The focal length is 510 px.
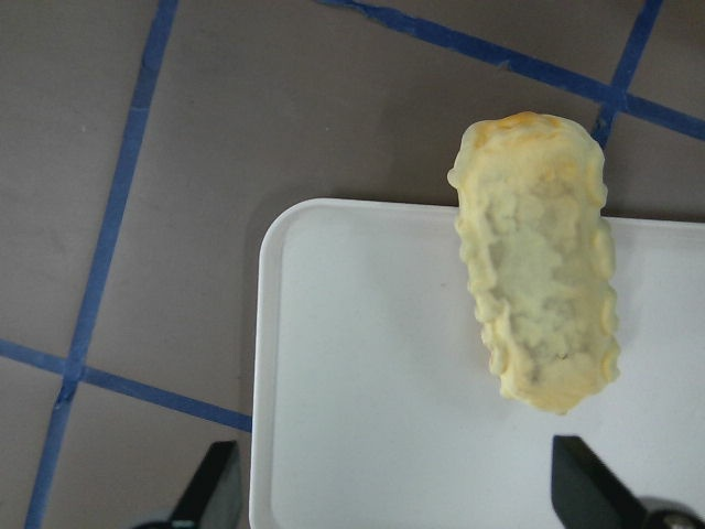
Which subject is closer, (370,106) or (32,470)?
(370,106)

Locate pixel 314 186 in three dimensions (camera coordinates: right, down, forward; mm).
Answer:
(-22, -42, 275)

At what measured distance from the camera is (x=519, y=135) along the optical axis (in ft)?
0.731

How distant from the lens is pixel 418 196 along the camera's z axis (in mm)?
276

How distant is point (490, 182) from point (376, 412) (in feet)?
0.482

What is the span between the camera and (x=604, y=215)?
0.912 feet

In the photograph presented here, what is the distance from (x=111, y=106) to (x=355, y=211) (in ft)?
0.455

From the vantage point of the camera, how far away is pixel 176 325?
28.9 centimetres

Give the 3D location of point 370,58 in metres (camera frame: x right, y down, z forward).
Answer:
(0.008, -0.106, 0.264)

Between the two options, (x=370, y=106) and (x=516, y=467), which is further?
(x=516, y=467)

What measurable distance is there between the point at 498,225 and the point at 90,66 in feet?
0.726

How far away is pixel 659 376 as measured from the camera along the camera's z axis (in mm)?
288

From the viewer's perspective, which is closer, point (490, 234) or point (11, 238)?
point (490, 234)

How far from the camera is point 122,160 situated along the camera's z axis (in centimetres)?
27.3

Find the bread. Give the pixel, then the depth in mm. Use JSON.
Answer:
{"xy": [540, 265], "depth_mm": 233}

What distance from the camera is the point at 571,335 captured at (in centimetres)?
24.1

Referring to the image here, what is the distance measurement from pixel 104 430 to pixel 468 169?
25.2cm

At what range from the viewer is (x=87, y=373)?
0.293m
